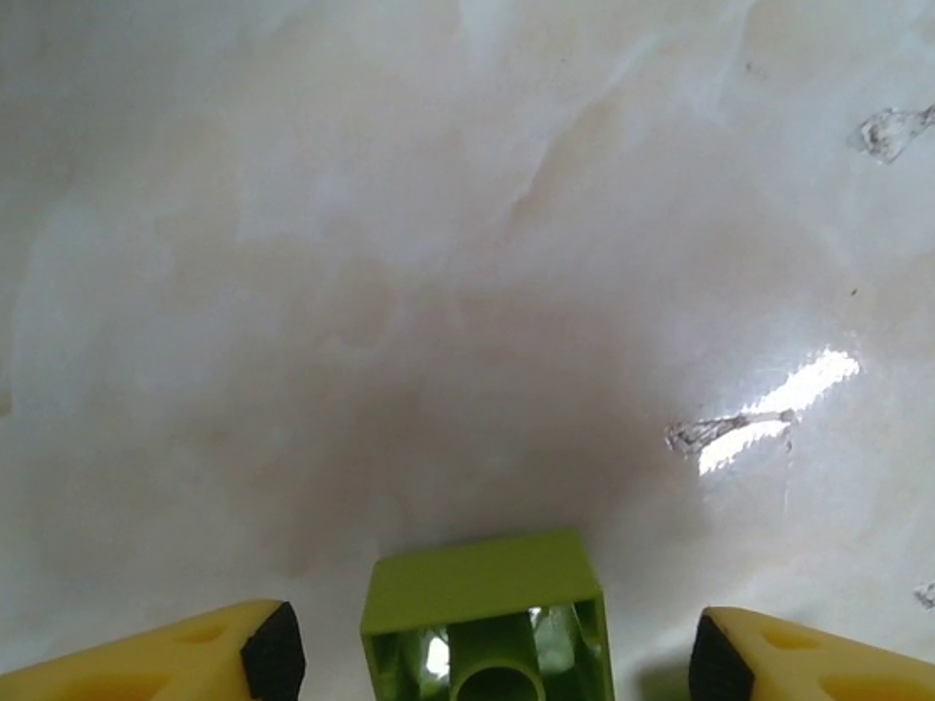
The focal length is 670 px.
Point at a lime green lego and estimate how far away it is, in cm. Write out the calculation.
Location: (484, 634)
Edge pixels: (374, 686), (609, 660)
Apparent span = √((609 - 374)² + (686 - 660)²) = 236 px
True span ≈ 3.2 cm
Distance = focal length · true span / apparent span = 670 · 3.2 / 236 = 9.1 cm
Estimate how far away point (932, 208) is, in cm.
9.9
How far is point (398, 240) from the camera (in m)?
0.095
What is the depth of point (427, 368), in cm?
10.0
